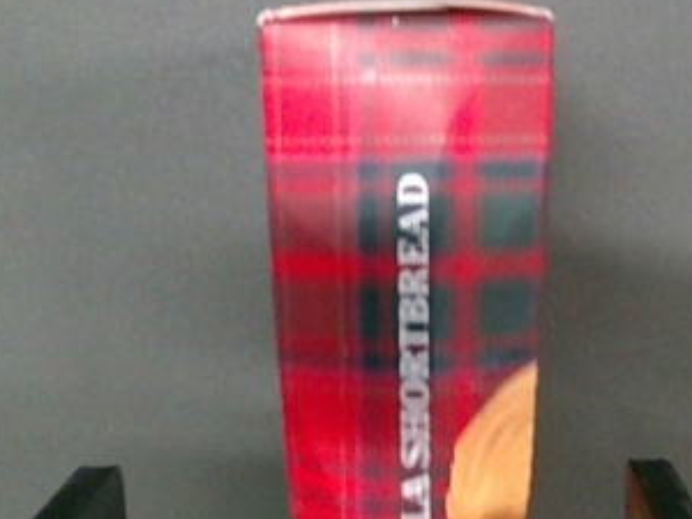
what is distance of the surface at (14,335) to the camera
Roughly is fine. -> It's about 24cm away.
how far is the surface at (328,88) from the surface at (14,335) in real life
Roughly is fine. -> Estimated: 15cm.
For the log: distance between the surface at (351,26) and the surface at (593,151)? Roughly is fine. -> Roughly 12cm.
